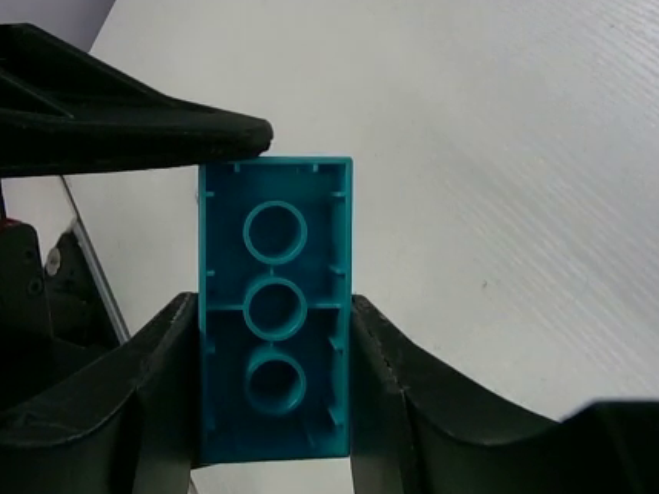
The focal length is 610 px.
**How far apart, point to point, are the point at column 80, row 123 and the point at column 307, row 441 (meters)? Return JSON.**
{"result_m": 0.078}

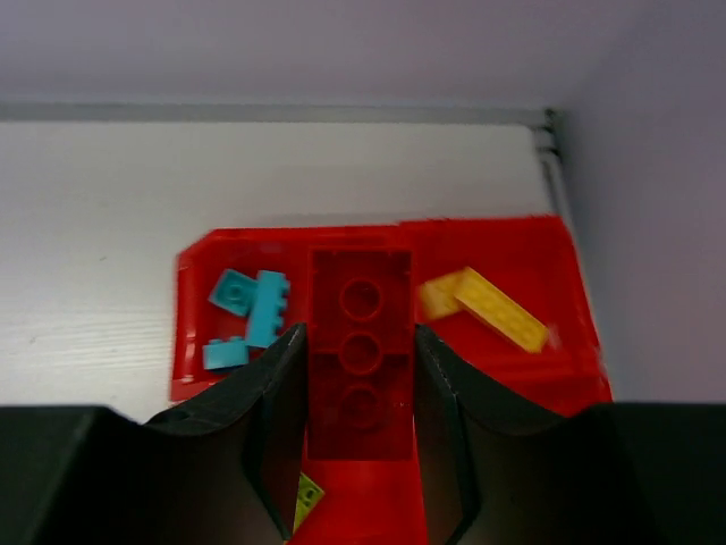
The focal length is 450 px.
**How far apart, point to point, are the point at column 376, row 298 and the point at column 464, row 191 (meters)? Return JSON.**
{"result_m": 0.353}

